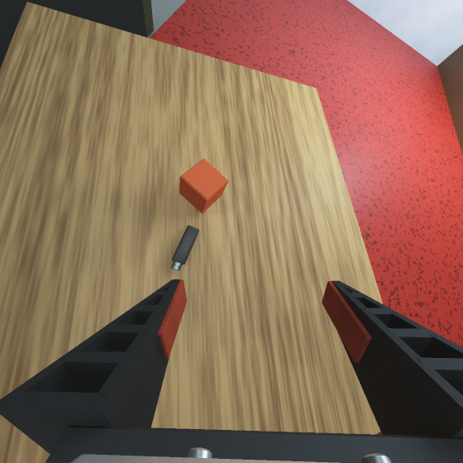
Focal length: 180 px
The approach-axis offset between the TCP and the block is 9.6 cm.
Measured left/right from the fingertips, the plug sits 5.9 cm left.
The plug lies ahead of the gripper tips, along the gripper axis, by 7.5 cm.
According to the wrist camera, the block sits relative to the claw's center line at 3.7 cm up.
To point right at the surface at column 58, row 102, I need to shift 19.7 cm left and 11.1 cm up.
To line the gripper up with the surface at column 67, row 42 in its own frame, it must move 18.2 cm up.
